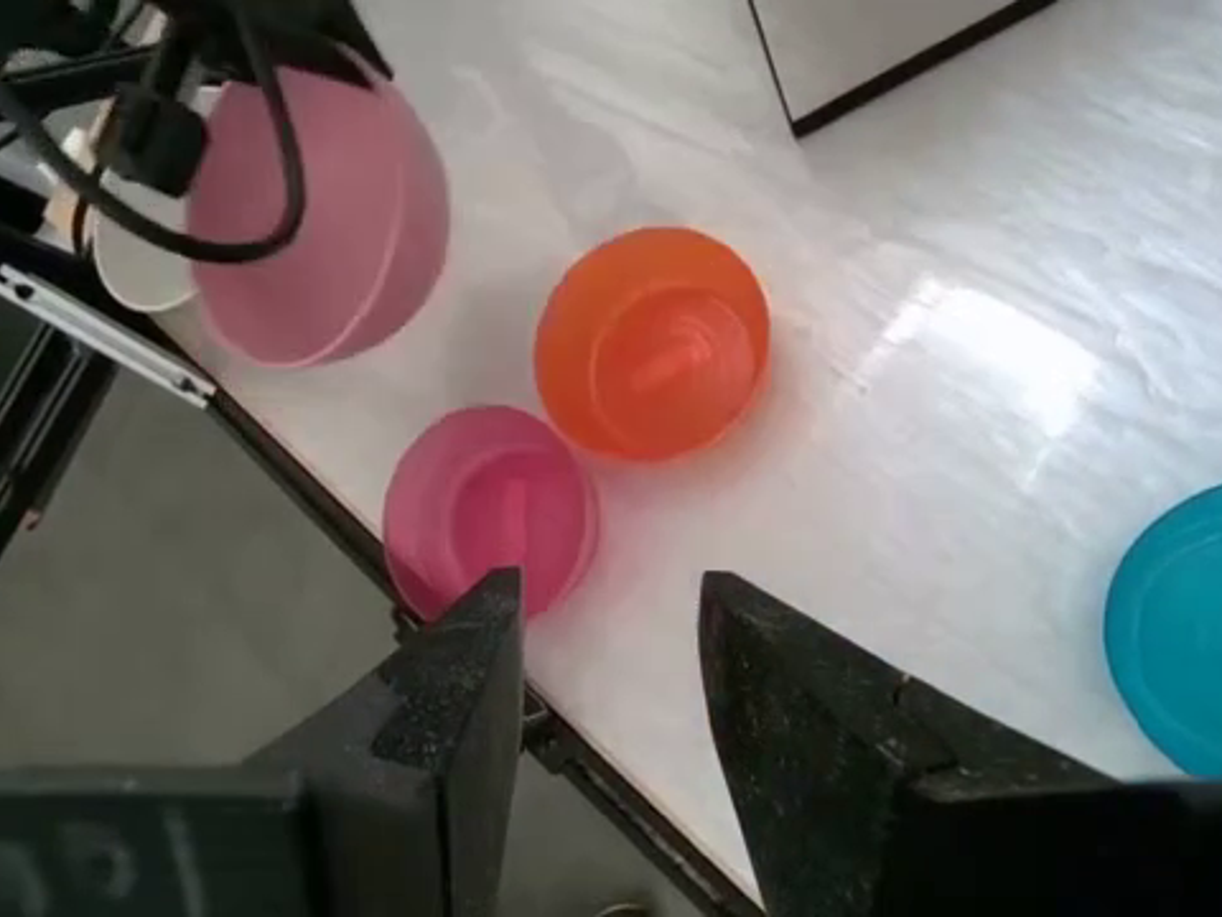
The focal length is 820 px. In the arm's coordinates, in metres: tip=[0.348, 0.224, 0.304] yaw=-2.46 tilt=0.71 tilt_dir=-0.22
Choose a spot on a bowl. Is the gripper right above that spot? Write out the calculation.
Bowl: pixel (327, 217)
Going straight down, the gripper lands at: (870, 607)
Offset right in the picture ≈ -0.237 m
Offset up in the picture ≈ 0.197 m
Picture right, in the arm's axes = (cos(yaw), sin(yaw)) = (cos(-2.46), sin(-2.46)) = (-0.777, -0.630)
Picture up, in the arm's axes = (-sin(yaw), cos(yaw)) = (0.630, -0.777)
Move = offset right · picture right + offset up · picture up = -0.237 · (-0.777, -0.630) + 0.197 · (0.630, -0.777) = (0.308, -0.004) m
Goal = tip + move = (0.348, 0.224) + (0.308, -0.004) = (0.656, 0.220) m
Distance to move = √(0.308² + (-0.004)²) = 0.308 m
Lined up (within 0.02 m)? 0.308 ≥ 0.02, so no
